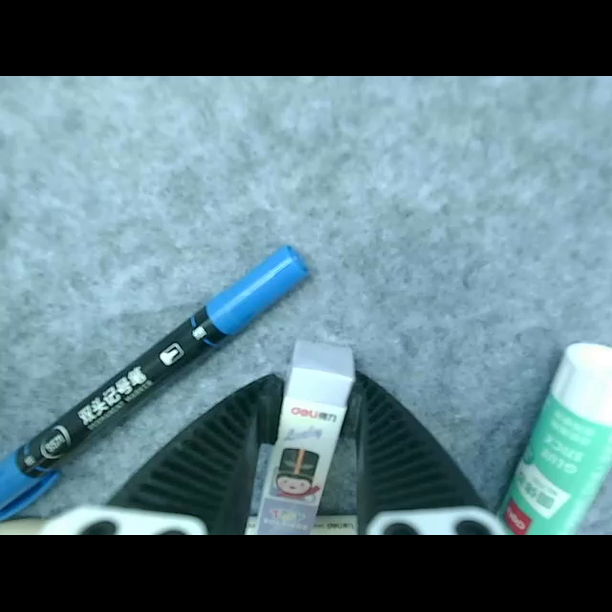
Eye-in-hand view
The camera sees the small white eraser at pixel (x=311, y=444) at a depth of 10.6 centimetres.
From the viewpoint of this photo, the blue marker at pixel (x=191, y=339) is 10.5 centimetres away.
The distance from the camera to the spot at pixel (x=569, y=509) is 11.2 centimetres.
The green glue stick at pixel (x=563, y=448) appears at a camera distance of 10.8 centimetres.
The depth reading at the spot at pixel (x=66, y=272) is 10.9 centimetres.
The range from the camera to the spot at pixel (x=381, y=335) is 11.3 centimetres.
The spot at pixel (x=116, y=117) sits 9.5 centimetres from the camera.
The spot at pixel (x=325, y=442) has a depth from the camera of 10.6 centimetres.
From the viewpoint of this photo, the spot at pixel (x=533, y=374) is 11.8 centimetres away.
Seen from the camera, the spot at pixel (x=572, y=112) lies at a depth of 9.2 centimetres.
